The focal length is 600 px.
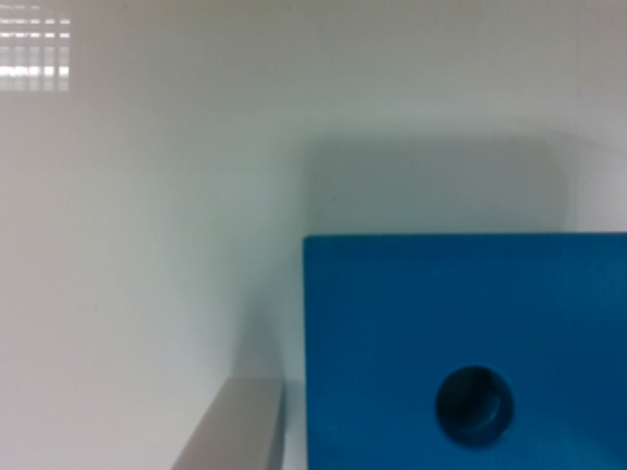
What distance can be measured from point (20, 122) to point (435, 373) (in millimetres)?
115

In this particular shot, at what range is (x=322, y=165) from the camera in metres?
0.149

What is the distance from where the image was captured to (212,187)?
14.9cm

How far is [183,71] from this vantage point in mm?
149

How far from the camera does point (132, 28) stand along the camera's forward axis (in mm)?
149

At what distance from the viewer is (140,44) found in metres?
0.149

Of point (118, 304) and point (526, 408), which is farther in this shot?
point (118, 304)

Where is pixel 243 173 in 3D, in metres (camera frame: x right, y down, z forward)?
(-0.018, -0.015, 0.149)

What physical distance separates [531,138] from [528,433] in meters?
0.070

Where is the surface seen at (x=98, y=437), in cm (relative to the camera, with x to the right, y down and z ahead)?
(-5.3, 5.0, 14.9)

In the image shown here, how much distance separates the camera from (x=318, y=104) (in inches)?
5.86

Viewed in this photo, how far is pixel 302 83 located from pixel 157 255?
56 millimetres

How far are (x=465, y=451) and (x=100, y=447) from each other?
0.088 m

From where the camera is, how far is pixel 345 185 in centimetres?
14.9

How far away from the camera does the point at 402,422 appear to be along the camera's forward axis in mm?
124

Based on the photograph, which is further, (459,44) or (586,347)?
(459,44)

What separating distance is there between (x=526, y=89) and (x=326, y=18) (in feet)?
0.171

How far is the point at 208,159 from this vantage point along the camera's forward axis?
0.149 metres

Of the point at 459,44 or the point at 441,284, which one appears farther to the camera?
the point at 459,44

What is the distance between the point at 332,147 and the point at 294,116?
0.040 ft

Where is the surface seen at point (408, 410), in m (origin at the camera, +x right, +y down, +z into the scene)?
(0.019, 0.036, 0.123)
